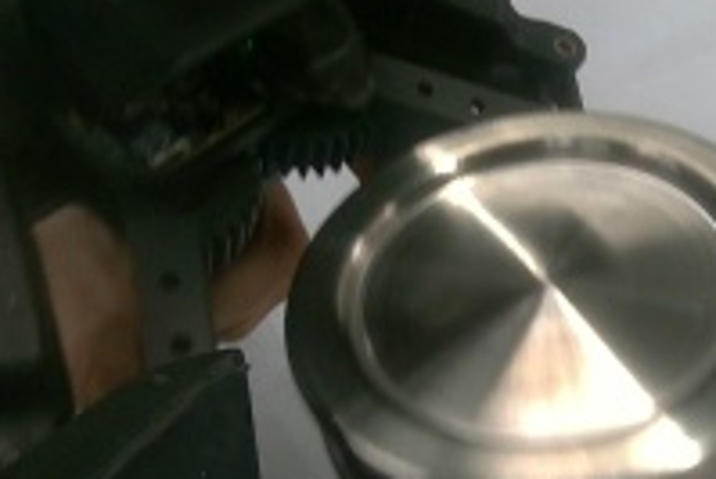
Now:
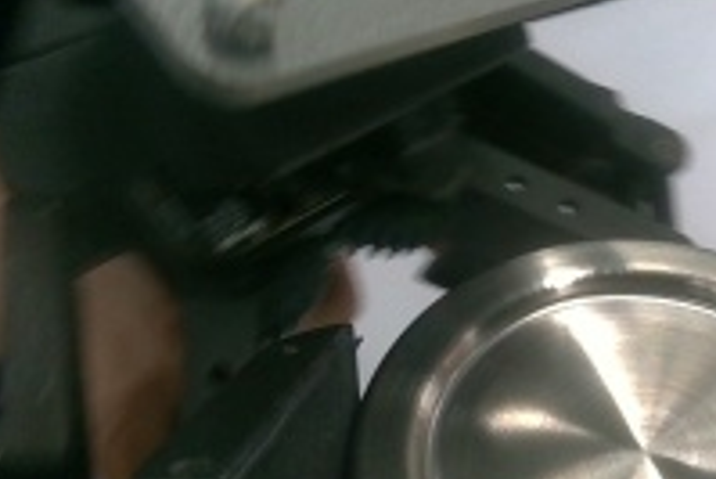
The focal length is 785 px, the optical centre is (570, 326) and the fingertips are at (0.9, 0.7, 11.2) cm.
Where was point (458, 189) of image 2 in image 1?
[369, 97]
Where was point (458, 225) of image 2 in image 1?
[376, 136]
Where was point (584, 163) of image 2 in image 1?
[493, 70]
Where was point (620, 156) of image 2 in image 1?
[523, 58]
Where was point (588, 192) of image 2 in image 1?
[497, 94]
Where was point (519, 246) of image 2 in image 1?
[427, 135]
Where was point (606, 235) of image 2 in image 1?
[503, 114]
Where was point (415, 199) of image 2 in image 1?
[330, 111]
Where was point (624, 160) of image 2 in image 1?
[527, 61]
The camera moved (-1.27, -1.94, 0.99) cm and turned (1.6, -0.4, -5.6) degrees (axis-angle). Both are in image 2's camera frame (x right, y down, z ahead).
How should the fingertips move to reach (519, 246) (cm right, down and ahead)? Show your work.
Match in image 1: (427, 135)
Lens distortion: small
Corrected for the turn = (427, 135) rotated by (-1.6, 0.4, 5.6) degrees = (452, 146)
Shift in y = 146 − 246 = -100 px
Pixels from centre = 146 − 326 = -180 px
Depth = (focal length × move down − pixels from centre × move ahead) ÷ shift = (785 × (-1.94) − (-180) × 0.99) ÷ (-100) = (-1522.9 − (-178.2)) ÷ (-100) = -1344.7 ÷ (-100) = 13.4 cm
Right of the camera = (x − centre x) × depth ÷ focal length = (519 − 570) × 13.4 ÷ 785 = -0.9 cm
Down from the camera = (y − centre y) × depth ÷ focal length = (246 − 326) × 13.4 ÷ 785 = -1.4 cm
Offset = (right, down, depth) − fingertips = (-0.9, -1.4, 13.4) − (0.9, 0.7, 11.2) = (-1.8, -2.1, 2.2) cm
Is that point where the fingertips would close? no
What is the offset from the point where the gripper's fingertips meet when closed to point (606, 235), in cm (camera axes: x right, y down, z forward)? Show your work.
Match in image 1: (503, 114)
Lens distortion: small
Corrected for the turn = (503, 114) rotated by (-1.6, 0.4, 5.6) degrees = (529, 132)
Shift in y = 132 − 235 = -103 px
Pixels from centre = 132 − 326 = -194 px
Depth = (focal length × move down − pixels from centre × move ahead) ÷ shift = (785 × (-1.94) − (-194) × 0.99) ÷ (-103) = (-1522.9 − (-192.06)) ÷ (-103) = -1330.84 ÷ (-103) = 12.9 cm
Right of the camera = (x − centre x) × depth ÷ focal length = (606 − 570) × 12.9 ÷ 785 = 0.6 cm
Down from the camera = (y − centre y) × depth ÷ focal length = (235 − 326) × 12.9 ÷ 785 = -1.5 cm
Offset = (right, down, depth) − fingertips = (0.6, -1.5, 12.9) − (0.9, 0.7, 11.2) = (-0.3, -2.2, 1.7) cm
Is that point where the fingertips would close? no
